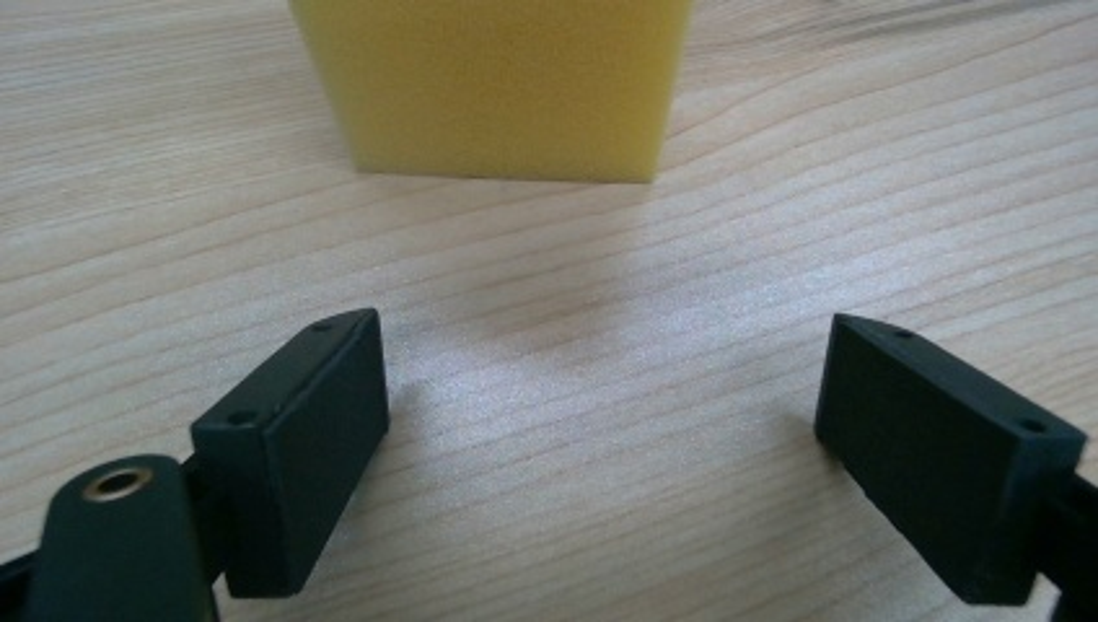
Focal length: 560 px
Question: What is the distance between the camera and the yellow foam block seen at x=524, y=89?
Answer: 10.8 centimetres.

